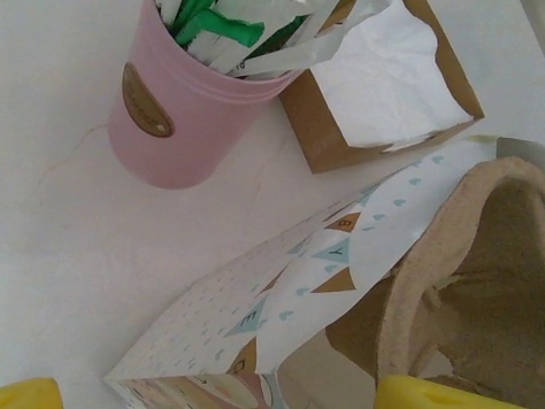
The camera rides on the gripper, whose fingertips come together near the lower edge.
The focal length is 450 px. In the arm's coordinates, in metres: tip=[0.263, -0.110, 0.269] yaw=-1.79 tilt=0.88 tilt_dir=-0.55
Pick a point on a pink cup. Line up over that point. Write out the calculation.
Pink cup: pixel (181, 114)
Where the gripper would land: (85, 404)
Gap right in the picture ≈ 0.031 m
Gap up in the picture ≈ 0.172 m
Picture right, in the arm's axes = (cos(yaw), sin(yaw)) = (cos(-1.79), sin(-1.79)) = (-0.217, -0.976)
Picture up, in the arm's axes = (-sin(yaw), cos(yaw)) = (0.976, -0.217)
Move = gap right × picture right + gap up × picture up = 0.031 × (-0.217, -0.976) + 0.172 × (0.976, -0.217) = (0.161, -0.068) m
Target = tip + move = (0.263, -0.110) + (0.161, -0.068) = (0.424, -0.178) m
Distance to move = √(0.161² + (-0.068)²) = 0.175 m
Lined up before the move (within 0.02 m)? 0.175 ≥ 0.02, so no
